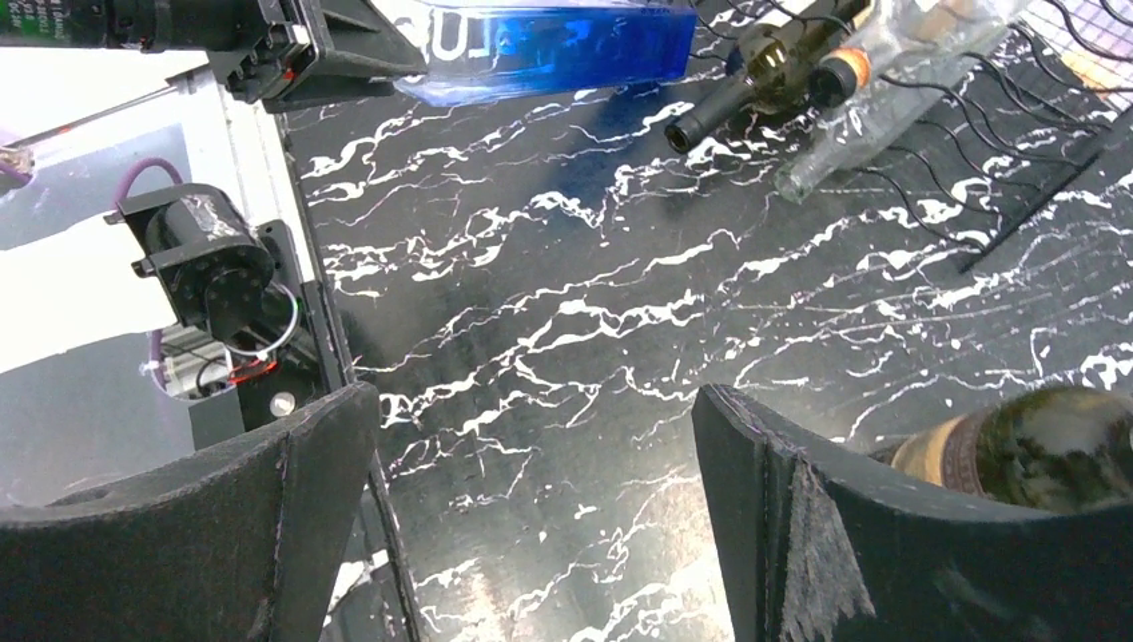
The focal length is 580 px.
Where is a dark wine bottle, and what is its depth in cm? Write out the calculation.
Position in the image: (776, 52)
Endpoints: (735, 45), (805, 102)
Size in pixels = sqrt((805 - 735)^2 + (102 - 45)^2) = 90 px
True size ≈ 7.6 cm
Depth = focal length * true size / size in pixels = 580 * 7.6 / 90 = 49.0 cm
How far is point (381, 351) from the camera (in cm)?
47.6
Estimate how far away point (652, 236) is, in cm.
49.7
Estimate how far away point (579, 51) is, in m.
0.422
